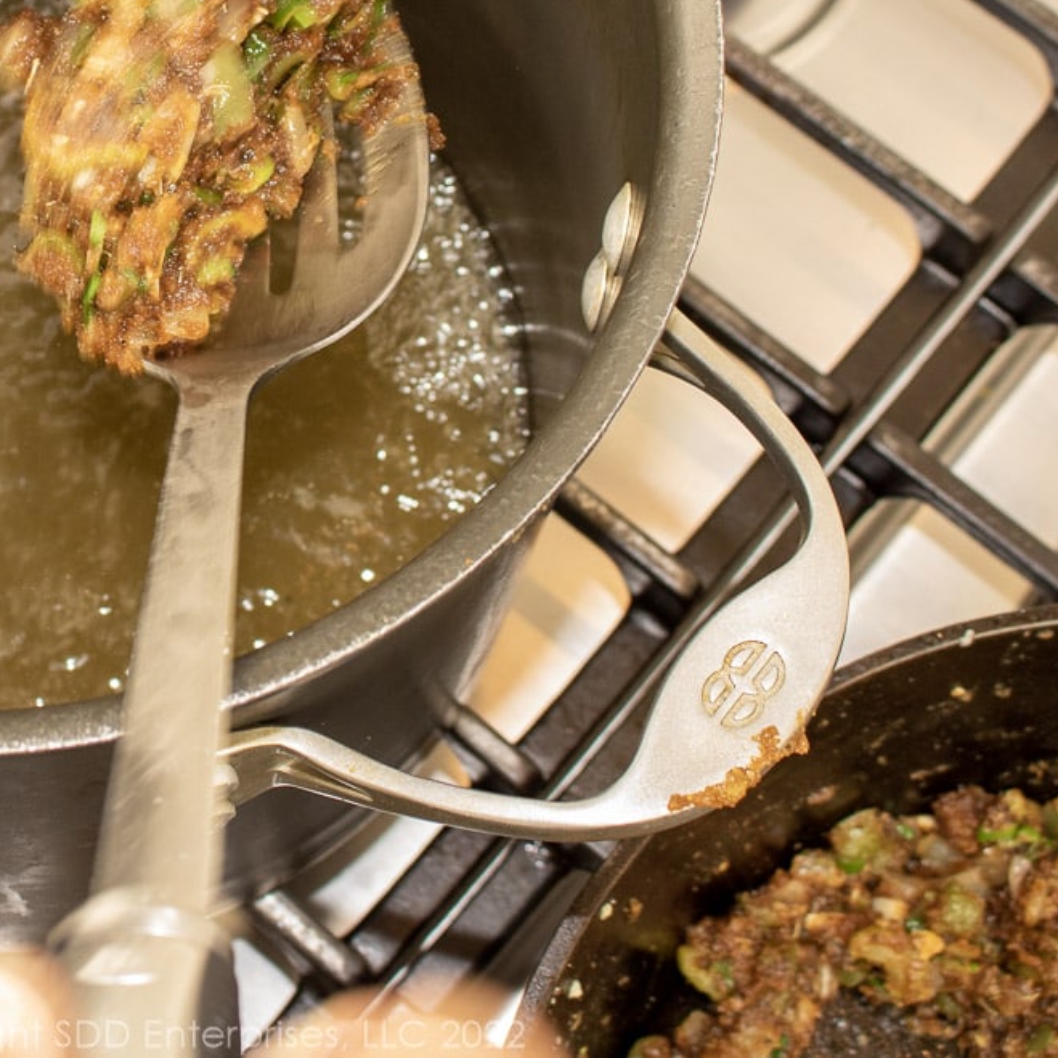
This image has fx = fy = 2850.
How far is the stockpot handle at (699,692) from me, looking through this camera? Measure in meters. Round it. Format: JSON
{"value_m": 0.50}
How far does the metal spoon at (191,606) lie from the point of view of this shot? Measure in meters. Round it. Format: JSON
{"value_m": 0.50}
